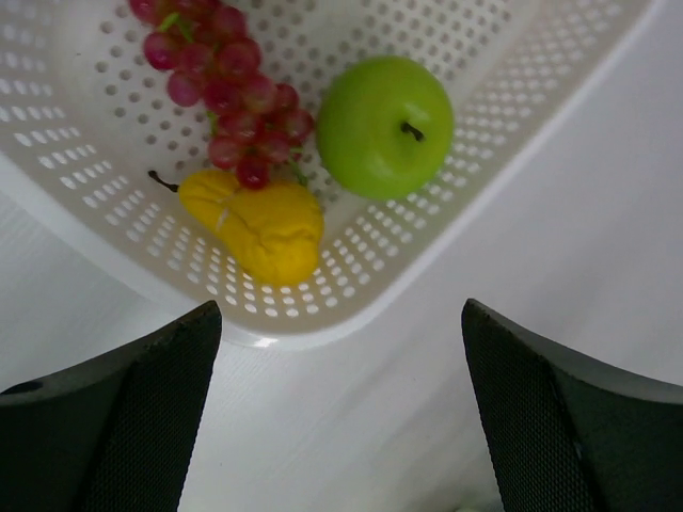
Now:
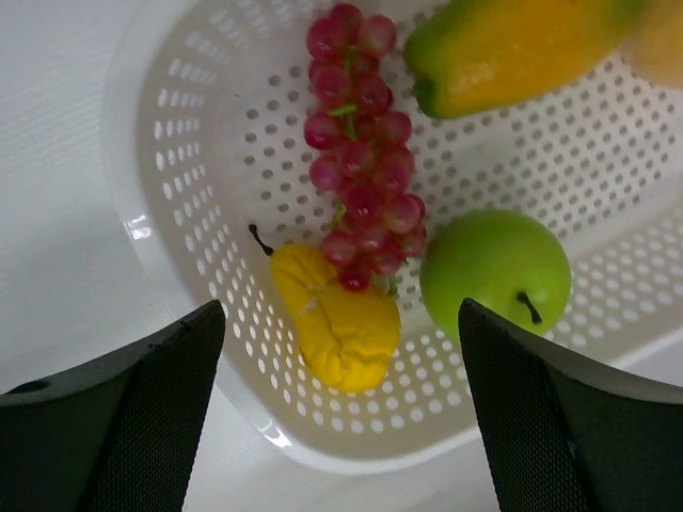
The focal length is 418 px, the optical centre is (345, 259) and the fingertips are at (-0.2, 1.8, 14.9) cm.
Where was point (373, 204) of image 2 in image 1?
[230, 95]
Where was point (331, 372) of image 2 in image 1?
[261, 264]
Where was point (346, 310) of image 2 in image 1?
[256, 206]
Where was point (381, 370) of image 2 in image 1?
[308, 246]
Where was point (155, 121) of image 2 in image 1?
out of view
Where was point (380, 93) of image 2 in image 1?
out of view
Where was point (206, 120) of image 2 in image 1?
[58, 85]
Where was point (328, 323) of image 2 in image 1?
[243, 223]
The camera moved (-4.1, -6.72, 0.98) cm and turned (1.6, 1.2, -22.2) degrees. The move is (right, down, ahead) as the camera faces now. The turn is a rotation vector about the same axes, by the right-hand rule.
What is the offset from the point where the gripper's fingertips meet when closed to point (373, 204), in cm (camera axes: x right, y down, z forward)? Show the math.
In image 1: (230, 95)
Lens distortion: small
Corrected for the turn = (230, 95) rotated by (-1.6, -1.2, 22.2) degrees = (290, 75)
Disparity in y = 75 - 204 = -129 px
Pixels from centre = 75 - 259 = -184 px
Depth = (focal length * move down - pixels from centre * move ahead) / disparity = (418 * (-6.72) - (-184) * 0.98) / (-129) = (-2808.96 - (-180.32)) / (-129) = -2628.64 / (-129) = 20.4 cm
Right of the camera = (x - centre x) * depth / focal length = (373 - 345) * 20.4 / 418 = 1.4 cm
Down from the camera = (y - centre y) * depth / focal length = (204 - 259) * 20.4 / 418 = -2.7 cm
From the fingertips = (right, down, depth) - fingertips = (1.4, -2.7, 20.4) - (-0.2, 1.8, 14.9) = (1.6, -4.5, 5.5) cm
Between the fingers? no
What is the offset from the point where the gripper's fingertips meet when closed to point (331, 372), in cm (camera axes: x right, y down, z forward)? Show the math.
In image 1: (261, 264)
Lens distortion: small
Corrected for the turn = (261, 264) rotated by (-1.6, -1.2, 22.2) degrees = (254, 242)
Disparity in y = 242 - 372 = -130 px
Pixels from centre = 242 - 259 = -17 px
Depth = (focal length * move down - pixels from centre * move ahead) / disparity = (418 * (-6.72) - (-17) * 0.98) / (-130) = (-2808.96 - (-16.66)) / (-130) = -2792.3 / (-130) = 21.5 cm
Right of the camera = (x - centre x) * depth / focal length = (331 - 345) * 21.5 / 418 = -0.7 cm
Down from the camera = (y - centre y) * depth / focal length = (372 - 259) * 21.5 / 418 = 5.8 cm
From the fingertips = (right, down, depth) - fingertips = (-0.7, 5.8, 21.5) - (-0.2, 1.8, 14.9) = (-0.5, 4.0, 6.6) cm
Between the fingers? no
